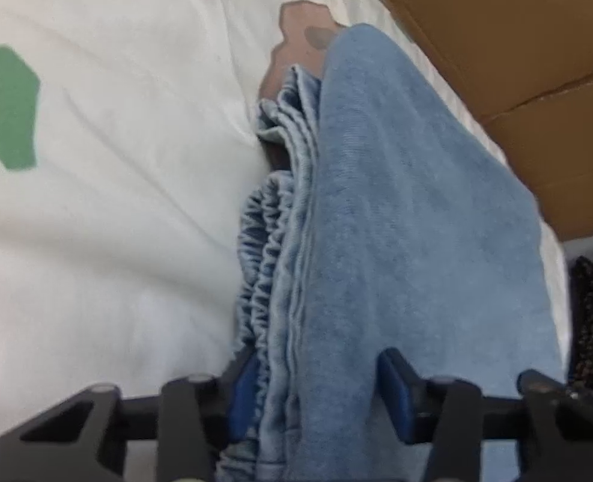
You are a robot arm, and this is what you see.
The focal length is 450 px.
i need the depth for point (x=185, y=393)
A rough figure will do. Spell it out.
Ninety-six millimetres.
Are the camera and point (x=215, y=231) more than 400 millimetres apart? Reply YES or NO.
NO.
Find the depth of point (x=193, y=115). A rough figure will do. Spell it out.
One hundred ninety-six millimetres.
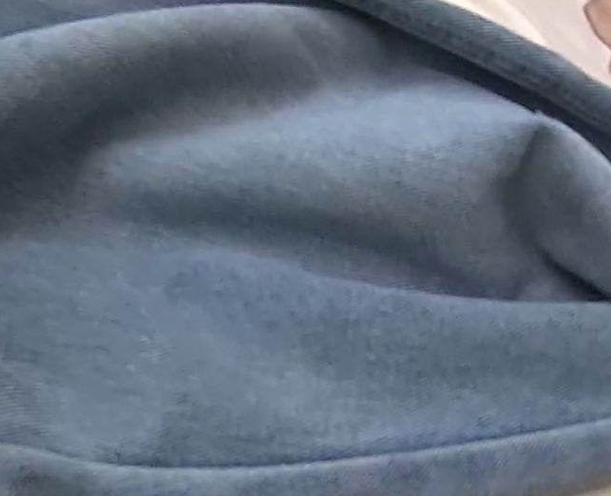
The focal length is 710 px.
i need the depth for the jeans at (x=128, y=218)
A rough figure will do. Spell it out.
One hundred ninety millimetres.
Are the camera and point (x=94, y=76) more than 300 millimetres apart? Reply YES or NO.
NO.
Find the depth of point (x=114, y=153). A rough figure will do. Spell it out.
One hundred ninety-four millimetres.
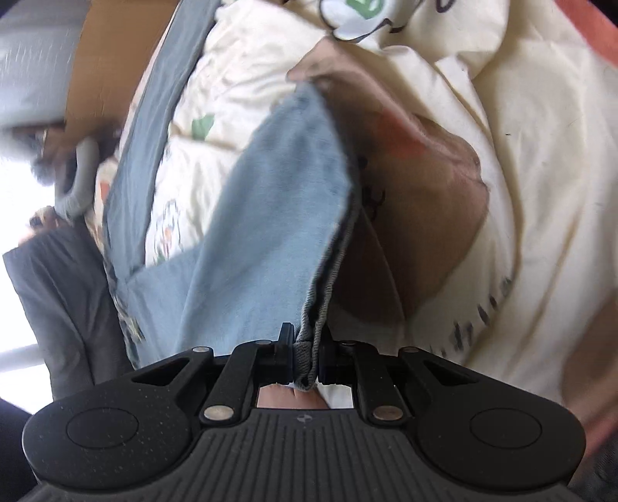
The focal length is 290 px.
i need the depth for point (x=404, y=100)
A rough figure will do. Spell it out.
One hundred fifty-three millimetres.
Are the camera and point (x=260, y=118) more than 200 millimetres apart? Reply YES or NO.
YES.
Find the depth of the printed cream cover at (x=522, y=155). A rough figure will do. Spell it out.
One hundred eighteen millimetres.
